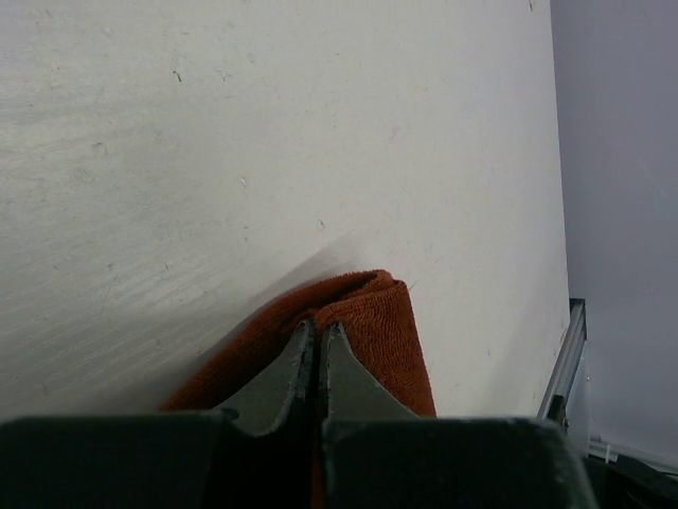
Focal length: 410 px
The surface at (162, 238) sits 11.8 centimetres from the camera.
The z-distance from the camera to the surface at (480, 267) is 31.4 centimetres.
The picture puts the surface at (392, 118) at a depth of 21.2 centimetres.
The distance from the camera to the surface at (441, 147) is 25.6 centimetres.
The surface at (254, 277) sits 14.5 centimetres from the camera.
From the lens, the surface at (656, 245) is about 54.9 centimetres away.
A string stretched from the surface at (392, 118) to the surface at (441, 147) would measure 5.7 centimetres.
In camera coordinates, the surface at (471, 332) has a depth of 30.5 centimetres.
